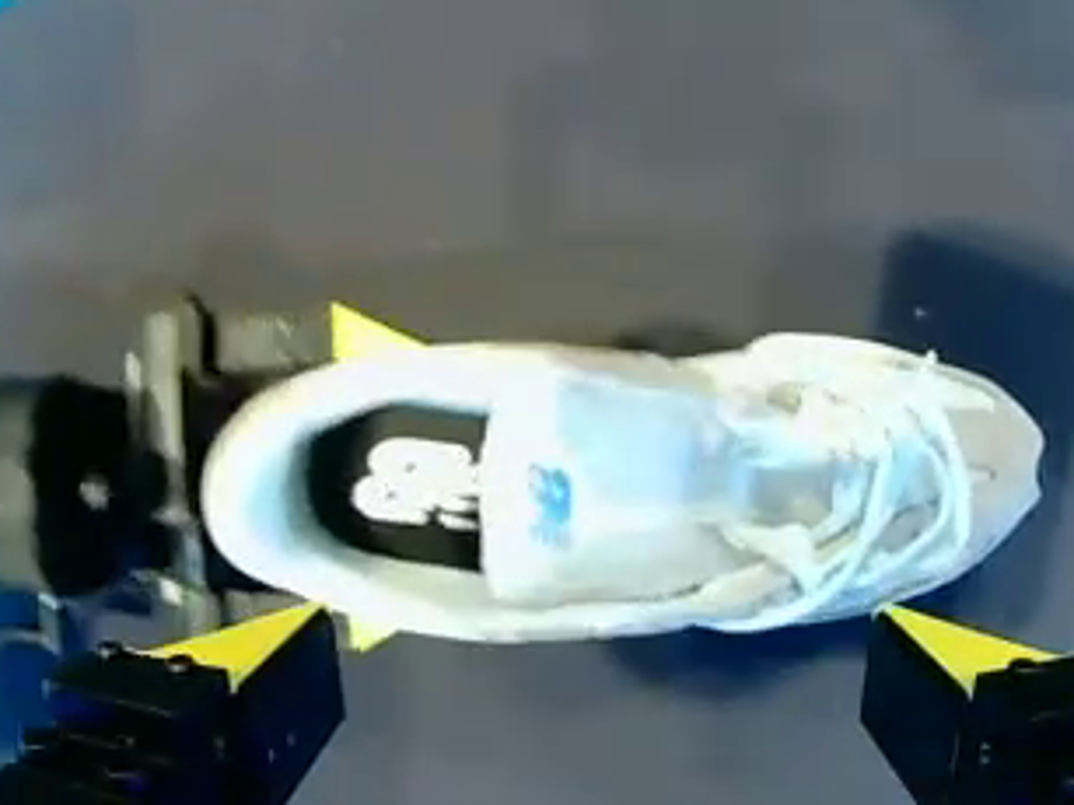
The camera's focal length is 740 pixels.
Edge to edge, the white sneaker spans 8.1cm.
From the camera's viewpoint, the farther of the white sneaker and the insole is the insole.
